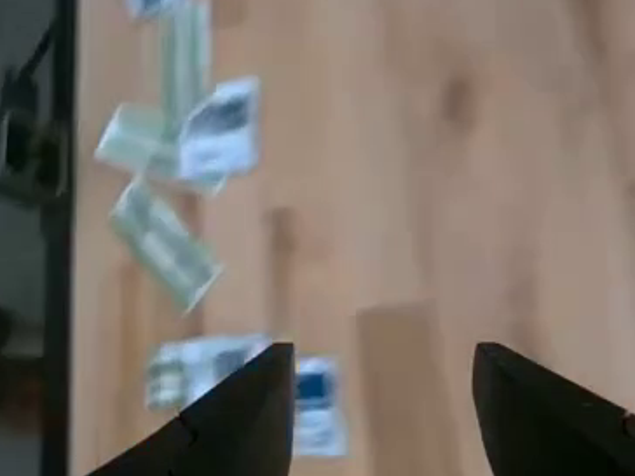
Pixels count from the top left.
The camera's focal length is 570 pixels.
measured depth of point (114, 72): 39 centimeters
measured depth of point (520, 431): 8 centimeters
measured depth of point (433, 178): 29 centimeters
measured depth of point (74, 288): 36 centimeters
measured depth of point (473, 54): 30 centimeters
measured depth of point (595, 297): 25 centimeters
